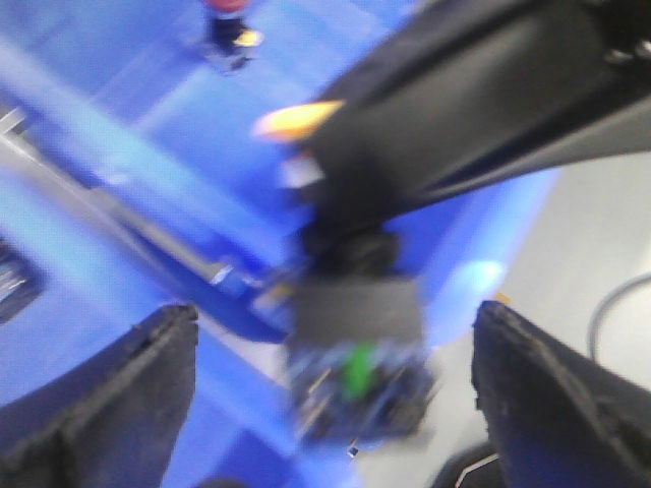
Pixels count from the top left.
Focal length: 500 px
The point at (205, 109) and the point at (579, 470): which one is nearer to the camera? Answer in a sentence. In the depth comparison of the point at (205, 109) and the point at (579, 470), the closer one is the point at (579, 470).
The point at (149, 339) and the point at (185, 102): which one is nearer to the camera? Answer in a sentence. In the depth comparison of the point at (149, 339) and the point at (185, 102), the closer one is the point at (149, 339).
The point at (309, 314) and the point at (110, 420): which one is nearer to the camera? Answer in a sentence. In the depth comparison of the point at (309, 314) and the point at (110, 420), the closer one is the point at (110, 420).
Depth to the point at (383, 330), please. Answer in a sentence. The distance between the camera and the point at (383, 330) comes out to 13.2 centimeters.
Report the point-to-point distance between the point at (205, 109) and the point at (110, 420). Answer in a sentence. As the crow flies, the point at (205, 109) to the point at (110, 420) is 38.5 centimeters.
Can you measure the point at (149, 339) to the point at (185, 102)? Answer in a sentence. The distance separating the point at (149, 339) and the point at (185, 102) is roughly 37.4 centimeters.
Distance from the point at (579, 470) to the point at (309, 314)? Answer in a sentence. The point at (579, 470) lies at a distance from the point at (309, 314) of about 7.4 centimeters.
